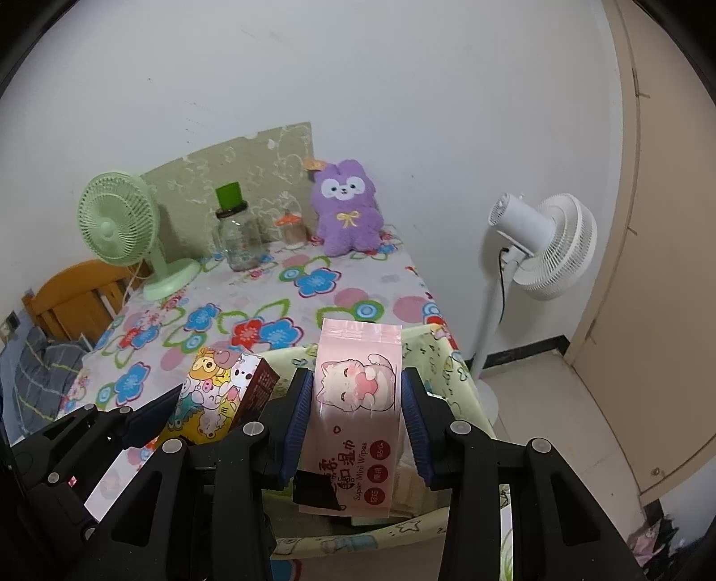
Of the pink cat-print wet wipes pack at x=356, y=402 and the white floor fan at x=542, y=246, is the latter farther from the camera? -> yep
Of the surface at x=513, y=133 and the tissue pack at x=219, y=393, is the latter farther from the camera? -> nope
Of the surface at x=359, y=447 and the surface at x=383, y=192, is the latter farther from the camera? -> yep
